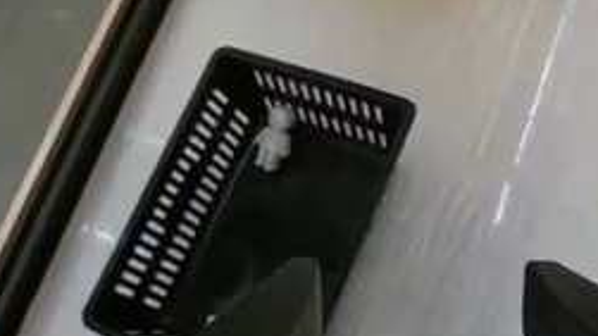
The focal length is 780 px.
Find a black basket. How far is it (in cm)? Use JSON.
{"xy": [258, 201], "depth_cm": 42.1}
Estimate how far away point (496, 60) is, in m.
0.427
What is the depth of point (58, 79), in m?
1.593
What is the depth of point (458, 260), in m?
0.392
